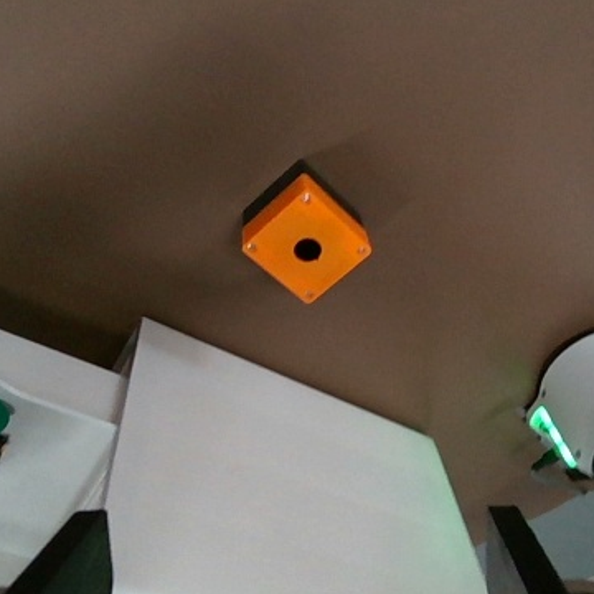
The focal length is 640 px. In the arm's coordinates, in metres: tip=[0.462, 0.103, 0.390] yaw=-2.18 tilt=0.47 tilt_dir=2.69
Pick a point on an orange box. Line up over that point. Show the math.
Orange box: pixel (301, 233)
Where the gripper would land: (279, 85)
Error right in the picture ≈ 0.011 m
Error up in the picture ≈ -0.097 m
Picture right, in the arm's axes = (cos(yaw), sin(yaw)) = (cos(-2.18), sin(-2.18)) = (-0.572, -0.820)
Picture up, in the arm's axes = (-sin(yaw), cos(yaw)) = (0.820, -0.572)
Move = error right × picture right + error up × picture up = 0.011 × (-0.572, -0.820) + (-0.097) × (0.820, -0.572) = (-0.086, 0.046) m
New position = tip + move = (0.462, 0.103) + (-0.086, 0.046) = (0.376, 0.149) m
Length of the move = √((-0.086)² + 0.046²) = 0.098 m
Lined up already (within 0.02 m)? 0.098 ≥ 0.02, so no
